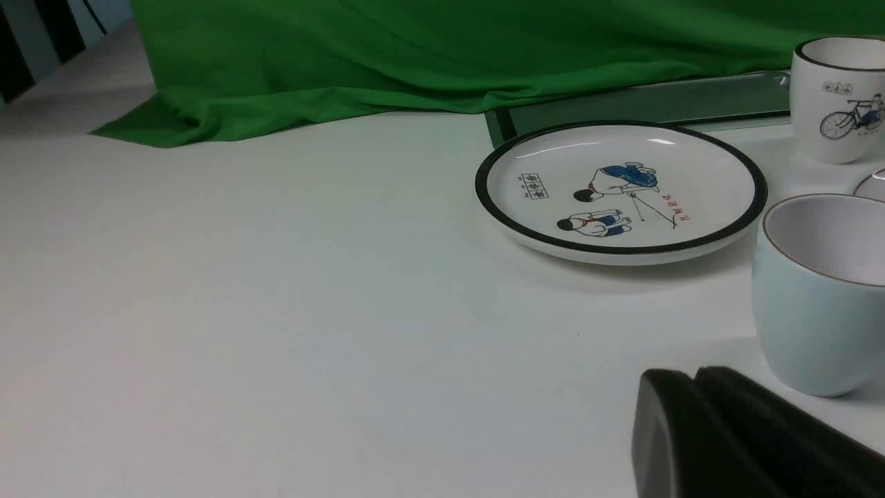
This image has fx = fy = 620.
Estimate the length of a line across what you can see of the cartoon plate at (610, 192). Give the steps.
True span ≈ 18.2 cm
Edge pixels: (477, 193), (767, 193)
Span in the image = 767 − 477 = 290 px
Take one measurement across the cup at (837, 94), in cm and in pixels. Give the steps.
True span ≈ 9.3 cm
Edge pixels: (837, 37), (837, 163)
Span in the image = 163 − 37 = 126 px
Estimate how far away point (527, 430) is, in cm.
28.6
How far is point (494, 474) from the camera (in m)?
0.268
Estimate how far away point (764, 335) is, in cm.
28.8
